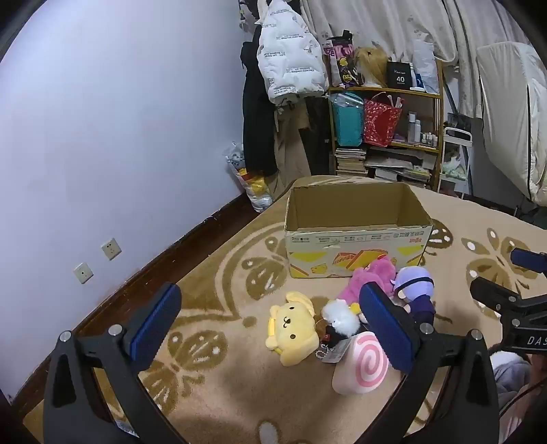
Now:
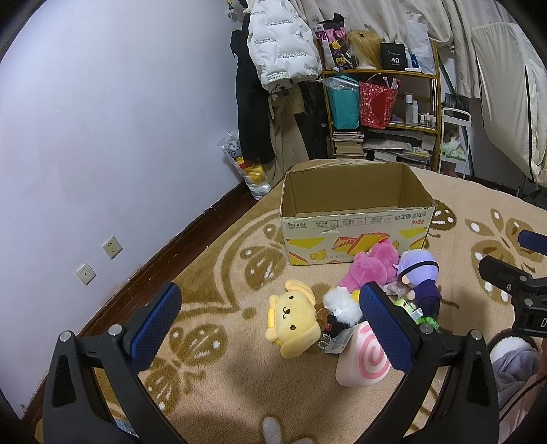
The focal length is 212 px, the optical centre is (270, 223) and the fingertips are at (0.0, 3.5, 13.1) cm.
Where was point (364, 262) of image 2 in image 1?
[363, 277]
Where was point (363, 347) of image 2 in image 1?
[359, 356]
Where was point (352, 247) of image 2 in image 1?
[351, 262]
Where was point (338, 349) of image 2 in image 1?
[336, 358]
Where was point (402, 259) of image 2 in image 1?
[399, 274]
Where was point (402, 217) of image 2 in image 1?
[400, 235]
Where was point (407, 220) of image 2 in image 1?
[405, 238]
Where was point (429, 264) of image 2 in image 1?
[425, 280]
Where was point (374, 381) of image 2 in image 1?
[370, 389]
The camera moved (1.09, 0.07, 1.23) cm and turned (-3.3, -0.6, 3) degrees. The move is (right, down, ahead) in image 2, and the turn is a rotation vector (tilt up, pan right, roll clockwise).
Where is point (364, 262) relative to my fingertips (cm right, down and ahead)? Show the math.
Same point in image 1: (363, 277)
Lens distortion: small
With the camera's turn undone = (363, 277) rotated by (3.3, 0.6, -3) degrees = (367, 259)
Parallax in x = 367 - 364 = 3 px, too small to triangulate
Depth by eye ≈ 25.8 cm
Right of the camera ≈ 12.5 cm
Down from the camera ≈ 5.3 cm
Offset = (right, down, depth) - fingertips = (12.5, 5.3, 25.8) - (0.0, 3.5, 13.1) = (12.5, 1.8, 12.7) cm
Between the fingers? no
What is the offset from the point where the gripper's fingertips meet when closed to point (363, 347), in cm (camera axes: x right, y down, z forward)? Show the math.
Same point in image 1: (359, 356)
Lens distortion: too large to triangulate
Depth by eye ≈ 18.1 cm
Right of the camera ≈ 9.9 cm
Down from the camera ≈ 13.3 cm
Offset = (right, down, depth) - fingertips = (9.9, 13.3, 18.1) - (0.0, 3.5, 13.1) = (9.9, 9.8, 5.0) cm
Between the fingers? no
